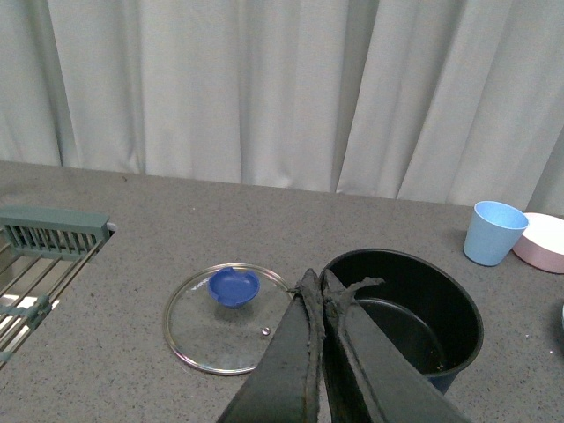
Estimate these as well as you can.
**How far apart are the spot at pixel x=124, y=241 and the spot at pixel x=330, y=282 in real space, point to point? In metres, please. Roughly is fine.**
Around 0.54 metres.

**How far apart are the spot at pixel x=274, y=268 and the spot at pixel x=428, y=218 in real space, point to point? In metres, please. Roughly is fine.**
Around 0.33 metres.

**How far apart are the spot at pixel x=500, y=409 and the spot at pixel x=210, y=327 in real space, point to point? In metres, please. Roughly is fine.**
Around 0.33 metres.

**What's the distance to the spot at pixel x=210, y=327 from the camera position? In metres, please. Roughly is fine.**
The camera is 0.42 metres from the spot at pixel x=210, y=327.

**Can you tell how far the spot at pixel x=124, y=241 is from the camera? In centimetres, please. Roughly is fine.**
That's 56 centimetres.

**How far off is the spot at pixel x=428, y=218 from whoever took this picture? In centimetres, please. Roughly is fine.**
Its depth is about 67 centimetres.

